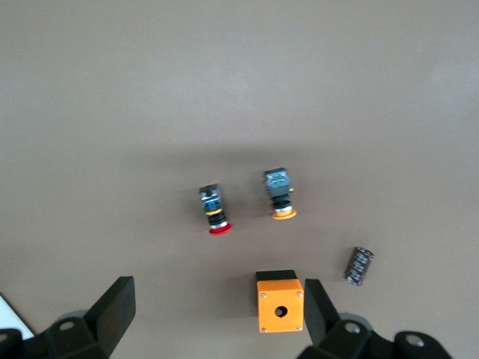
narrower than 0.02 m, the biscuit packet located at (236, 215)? no biscuit packet in this image
